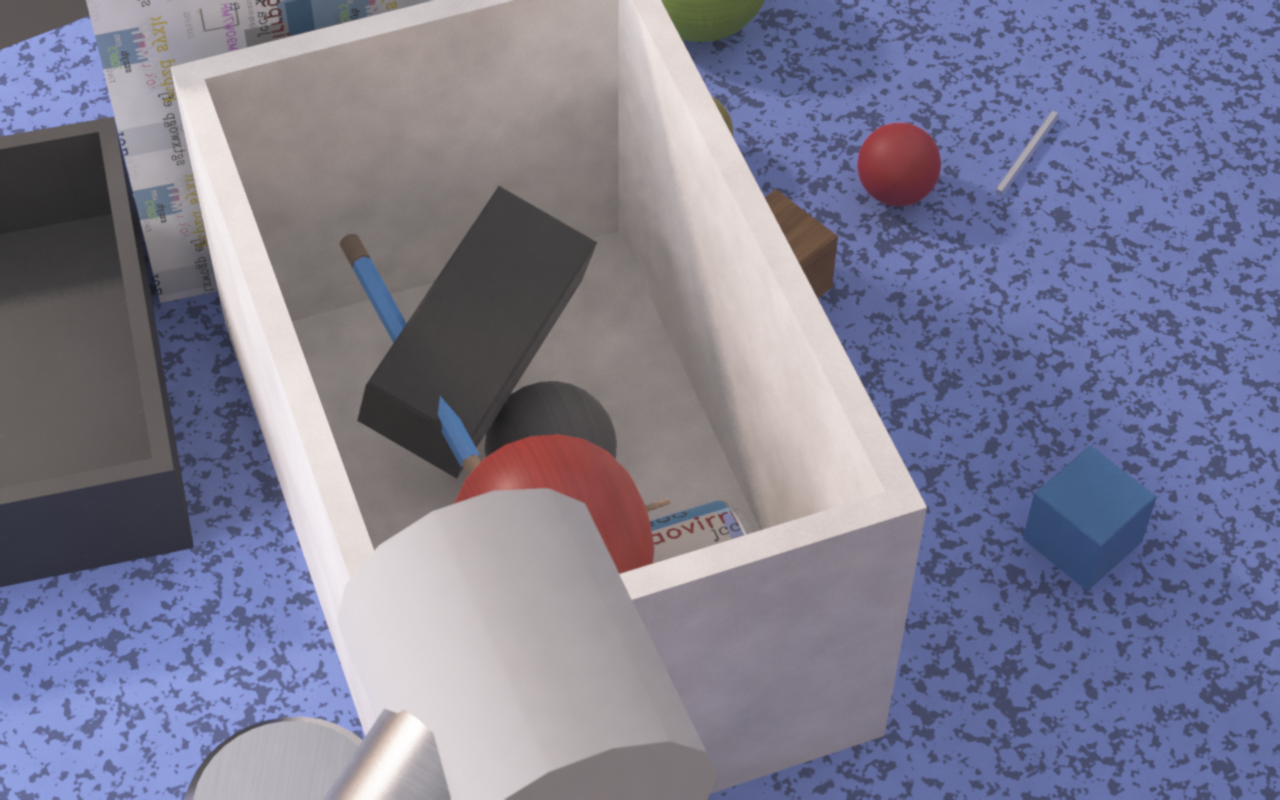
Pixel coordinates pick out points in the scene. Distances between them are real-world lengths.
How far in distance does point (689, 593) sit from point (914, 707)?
7.65 inches

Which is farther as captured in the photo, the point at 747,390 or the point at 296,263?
the point at 296,263

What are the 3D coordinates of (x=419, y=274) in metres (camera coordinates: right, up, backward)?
(-0.102, 0.058, -1.123)

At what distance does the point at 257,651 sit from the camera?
1.017 meters

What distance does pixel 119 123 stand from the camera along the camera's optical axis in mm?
1027

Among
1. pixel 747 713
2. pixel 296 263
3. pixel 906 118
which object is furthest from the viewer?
pixel 906 118

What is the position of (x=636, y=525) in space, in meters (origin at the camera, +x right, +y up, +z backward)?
(-0.001, -0.046, -0.898)

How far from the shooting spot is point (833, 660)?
36.46 inches

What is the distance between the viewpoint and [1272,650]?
3.350 ft

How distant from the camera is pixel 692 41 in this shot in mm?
1209

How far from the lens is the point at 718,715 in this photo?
0.928 meters

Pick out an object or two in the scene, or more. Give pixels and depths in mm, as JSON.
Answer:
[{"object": "ball", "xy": [899, 164], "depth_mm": 1133}]

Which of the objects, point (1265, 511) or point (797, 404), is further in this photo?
point (1265, 511)

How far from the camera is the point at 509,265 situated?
1.017m

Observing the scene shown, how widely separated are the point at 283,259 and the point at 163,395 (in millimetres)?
85

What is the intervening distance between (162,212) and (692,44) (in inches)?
11.71

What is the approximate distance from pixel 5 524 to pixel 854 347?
1.264ft

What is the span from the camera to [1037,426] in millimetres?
1088
